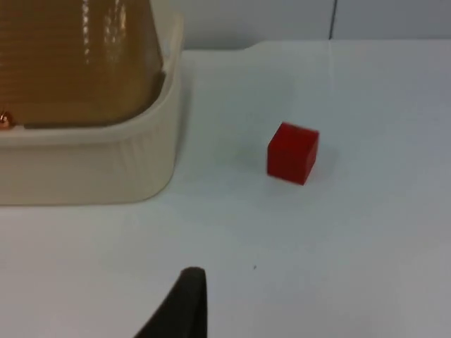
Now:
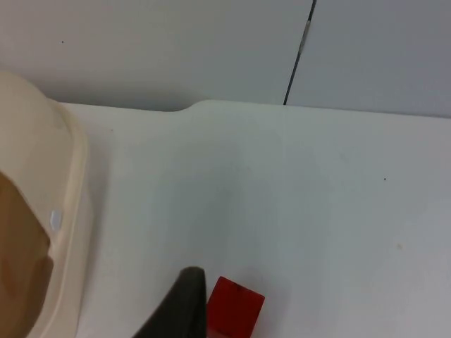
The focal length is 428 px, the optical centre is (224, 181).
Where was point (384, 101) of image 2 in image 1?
[412, 28]
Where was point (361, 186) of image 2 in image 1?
[398, 85]
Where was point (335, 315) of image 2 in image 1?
[379, 162]
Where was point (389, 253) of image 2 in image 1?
[424, 124]
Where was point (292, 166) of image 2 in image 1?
[337, 76]
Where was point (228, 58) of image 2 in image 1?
out of view
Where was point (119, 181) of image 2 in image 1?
[199, 90]
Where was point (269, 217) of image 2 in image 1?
[320, 106]
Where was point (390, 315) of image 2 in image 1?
[428, 161]
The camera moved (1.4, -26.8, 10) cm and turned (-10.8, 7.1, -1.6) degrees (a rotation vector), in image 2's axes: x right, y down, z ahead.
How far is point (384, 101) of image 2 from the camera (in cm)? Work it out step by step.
Match in image 1: (412, 28)
Lens distortion: small
Without the rotation = (412, 28) rotated by (10.8, -7.1, 1.6) degrees = (370, -56)
Disparity in y = -56 - 101 = -157 px
Pixels from centre = -56 - 181 = -237 px
Depth = (focal length * move down - pixels from centre * move ahead) / disparity = (428 * (-26.8) - (-237) * 10) / (-157) = (-11470.4 - (-2370)) / (-157) = -9100.4 / (-157) = 58.0 cm
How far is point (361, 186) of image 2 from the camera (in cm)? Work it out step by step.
Match in image 1: (398, 85)
Lens distortion: small
Without the rotation = (398, 85) rotated by (10.8, -7.1, 1.6) degrees = (351, 6)
Disparity in y = 6 - 186 = -180 px
Pixels from centre = 6 - 181 = -175 px
Depth = (focal length * move down - pixels from centre * move ahead) / disparity = (428 * (-26.8) - (-175) * 10) / (-180) = (-11470.4 - (-1750)) / (-180) = -9720.4 / (-180) = 54.0 cm
